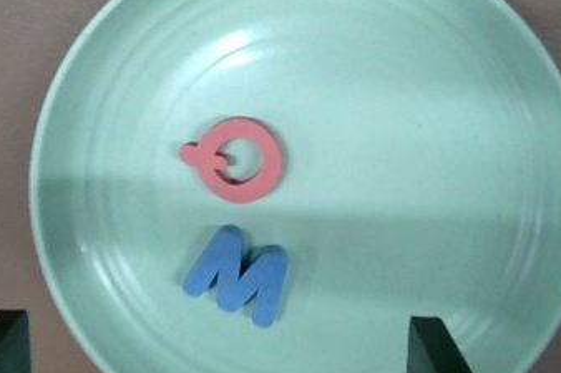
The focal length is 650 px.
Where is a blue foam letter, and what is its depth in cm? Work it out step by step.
Pixel: (261, 284)
Opposite edges: (201, 255), (281, 291)
Apparent span = sqrt((281 - 201)^2 + (291 - 255)^2) = 88 px
Actual span: about 3.4 cm
Depth = focal length * actual span / apparent span = 650 * 3.4 / 88 = 25.1 cm
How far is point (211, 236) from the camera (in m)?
0.26
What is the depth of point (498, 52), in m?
0.22
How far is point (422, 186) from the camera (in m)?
0.24
